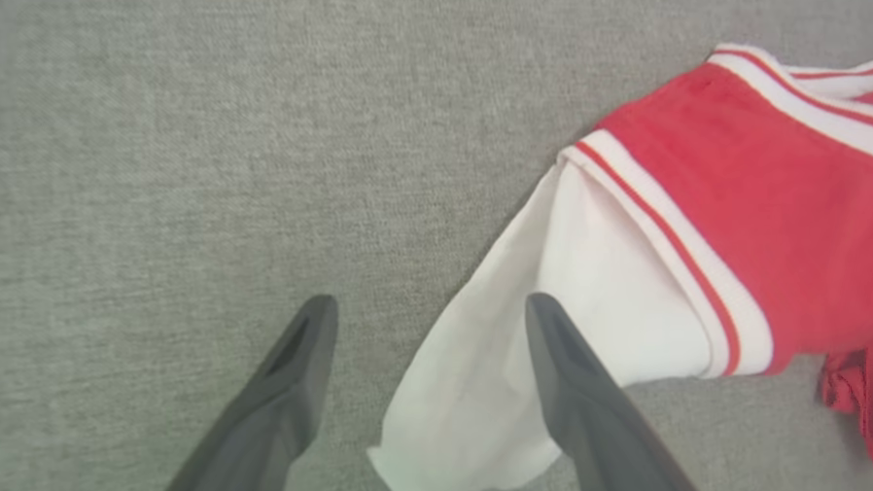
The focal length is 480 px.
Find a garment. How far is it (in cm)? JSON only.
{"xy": [790, 208], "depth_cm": 14.5}
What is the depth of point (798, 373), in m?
0.182
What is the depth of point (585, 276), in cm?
13.5
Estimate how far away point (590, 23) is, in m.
0.174
